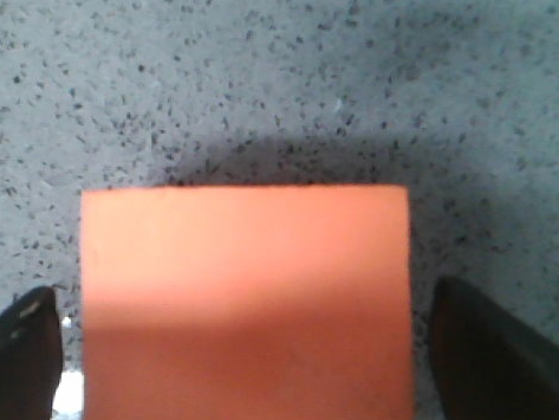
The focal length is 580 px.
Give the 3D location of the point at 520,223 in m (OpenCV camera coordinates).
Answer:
(0.069, 0.003, 0.173)

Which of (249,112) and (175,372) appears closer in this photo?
(175,372)

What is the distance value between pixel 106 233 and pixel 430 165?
10.2 centimetres

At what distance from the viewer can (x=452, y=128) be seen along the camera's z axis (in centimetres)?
17.2

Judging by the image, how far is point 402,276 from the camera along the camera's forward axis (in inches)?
4.25

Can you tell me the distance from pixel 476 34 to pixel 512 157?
3.8cm

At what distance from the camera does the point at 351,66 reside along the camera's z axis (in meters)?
0.17

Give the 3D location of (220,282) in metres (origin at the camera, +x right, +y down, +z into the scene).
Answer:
(-0.011, 0.013, 0.105)

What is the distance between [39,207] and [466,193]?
4.78 inches

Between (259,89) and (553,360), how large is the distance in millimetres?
107

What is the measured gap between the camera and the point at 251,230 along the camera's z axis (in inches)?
4.16

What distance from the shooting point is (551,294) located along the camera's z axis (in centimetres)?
17.3

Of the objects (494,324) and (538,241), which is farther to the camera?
(538,241)

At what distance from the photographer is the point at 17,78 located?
0.16 metres

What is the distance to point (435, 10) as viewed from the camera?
0.17m

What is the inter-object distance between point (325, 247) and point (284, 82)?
7.6cm

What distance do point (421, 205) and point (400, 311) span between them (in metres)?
0.07

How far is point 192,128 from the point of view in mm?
165

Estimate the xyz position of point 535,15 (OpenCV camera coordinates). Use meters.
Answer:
(0.076, -0.058, 0.176)

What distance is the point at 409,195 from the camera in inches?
6.71
